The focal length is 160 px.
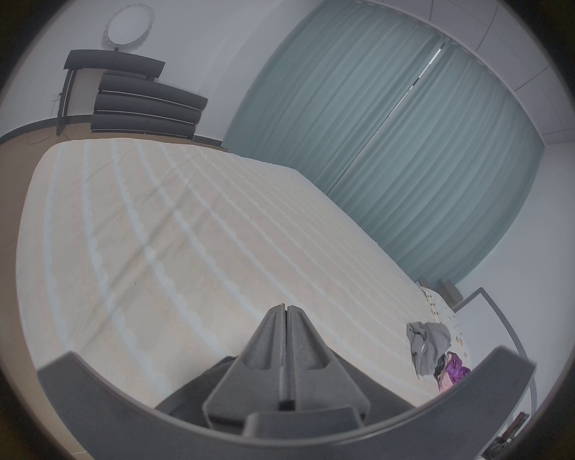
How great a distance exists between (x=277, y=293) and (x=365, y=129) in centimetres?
157.4

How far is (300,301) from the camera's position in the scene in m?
0.286

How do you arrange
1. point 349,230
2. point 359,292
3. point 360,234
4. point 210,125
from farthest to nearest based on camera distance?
point 210,125
point 360,234
point 349,230
point 359,292

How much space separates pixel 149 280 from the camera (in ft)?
0.518

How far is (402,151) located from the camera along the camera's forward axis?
1.101 m

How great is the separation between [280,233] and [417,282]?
1717mm

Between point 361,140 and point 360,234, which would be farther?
point 361,140

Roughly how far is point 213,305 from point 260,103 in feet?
6.891

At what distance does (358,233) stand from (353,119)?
43.34 inches

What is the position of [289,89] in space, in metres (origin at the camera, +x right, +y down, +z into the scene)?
(0.030, -1.527, 1.339)

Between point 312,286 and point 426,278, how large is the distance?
171.9 cm

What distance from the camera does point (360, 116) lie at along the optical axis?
3.834 feet

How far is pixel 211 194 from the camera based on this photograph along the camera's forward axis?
1.197 feet

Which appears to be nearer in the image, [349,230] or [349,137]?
[349,230]

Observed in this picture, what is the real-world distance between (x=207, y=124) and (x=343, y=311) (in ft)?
7.443

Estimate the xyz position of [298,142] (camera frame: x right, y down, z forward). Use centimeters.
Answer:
(11.9, -91.8, 148.9)

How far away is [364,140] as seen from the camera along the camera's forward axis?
1.221 meters

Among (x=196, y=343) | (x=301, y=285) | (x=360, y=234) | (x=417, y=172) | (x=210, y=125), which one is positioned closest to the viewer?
(x=196, y=343)

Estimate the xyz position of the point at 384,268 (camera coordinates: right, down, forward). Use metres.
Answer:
(0.549, 0.213, 0.771)

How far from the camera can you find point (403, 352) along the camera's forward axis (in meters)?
0.322

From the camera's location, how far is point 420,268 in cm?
125.2

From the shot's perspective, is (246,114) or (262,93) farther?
(246,114)

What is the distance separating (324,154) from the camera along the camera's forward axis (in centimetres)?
141.4
